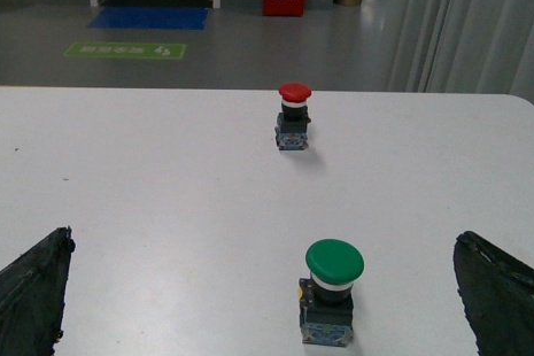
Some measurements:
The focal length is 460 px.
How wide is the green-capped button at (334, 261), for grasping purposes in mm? The green-capped button at (334, 261): about 36 mm.
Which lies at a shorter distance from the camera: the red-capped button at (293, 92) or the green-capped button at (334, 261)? It looks like the green-capped button is nearer.
